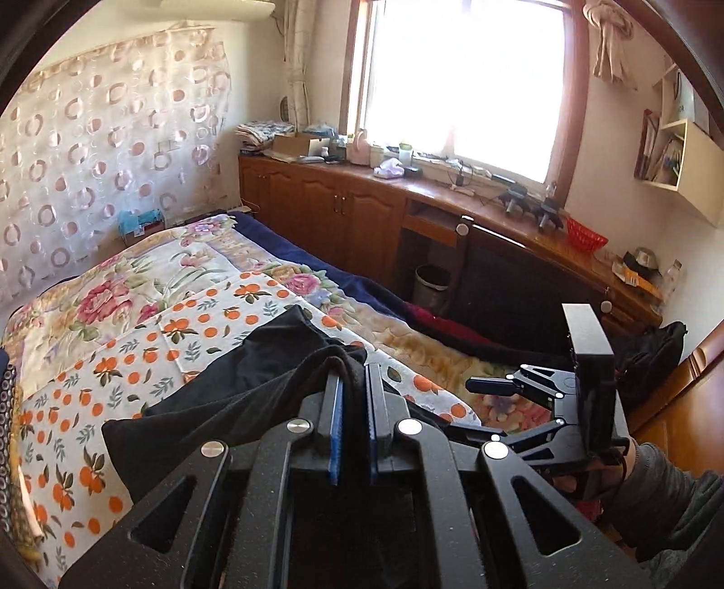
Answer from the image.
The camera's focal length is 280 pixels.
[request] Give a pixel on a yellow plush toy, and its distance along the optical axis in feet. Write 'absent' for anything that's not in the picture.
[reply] absent
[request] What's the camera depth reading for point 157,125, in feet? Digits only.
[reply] 3.8
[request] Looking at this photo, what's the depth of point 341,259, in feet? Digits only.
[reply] 5.1
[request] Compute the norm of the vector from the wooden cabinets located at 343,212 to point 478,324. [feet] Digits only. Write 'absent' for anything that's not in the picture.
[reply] 3.1
